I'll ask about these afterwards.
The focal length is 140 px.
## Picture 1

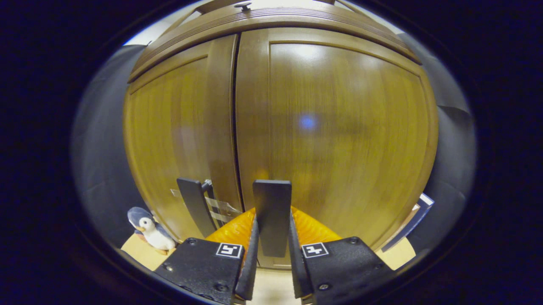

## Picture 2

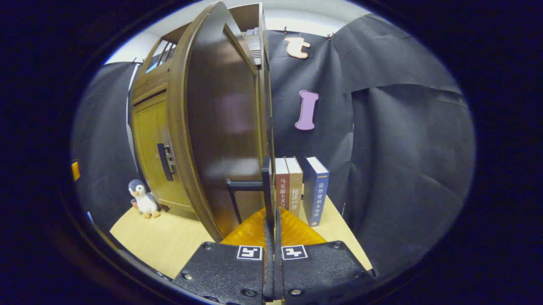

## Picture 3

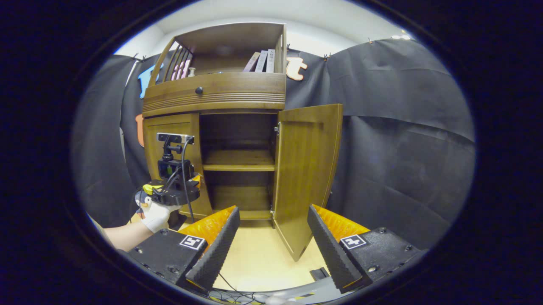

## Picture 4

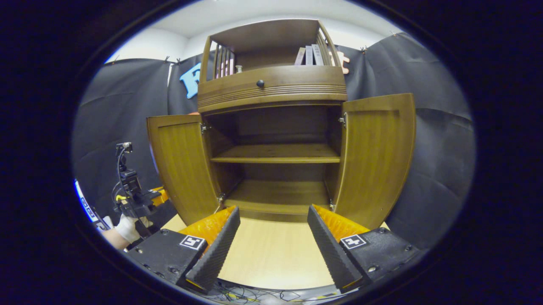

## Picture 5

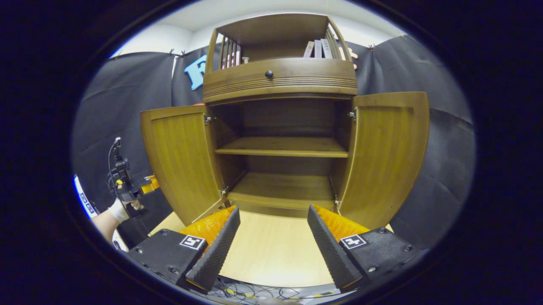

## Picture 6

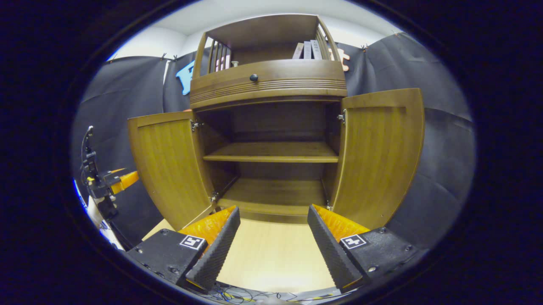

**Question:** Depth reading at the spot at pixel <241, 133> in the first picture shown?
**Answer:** 5.2in

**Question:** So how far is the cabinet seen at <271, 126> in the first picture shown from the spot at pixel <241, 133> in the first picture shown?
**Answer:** 1.2in

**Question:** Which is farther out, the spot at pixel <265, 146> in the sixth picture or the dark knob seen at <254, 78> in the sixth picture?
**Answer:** the spot at pixel <265, 146> in the sixth picture

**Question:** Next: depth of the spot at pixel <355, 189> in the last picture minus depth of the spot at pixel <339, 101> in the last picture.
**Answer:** -2.6in

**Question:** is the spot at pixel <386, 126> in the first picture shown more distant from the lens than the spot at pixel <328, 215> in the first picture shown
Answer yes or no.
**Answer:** no

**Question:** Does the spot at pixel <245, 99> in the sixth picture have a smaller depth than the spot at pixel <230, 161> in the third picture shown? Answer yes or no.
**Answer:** yes

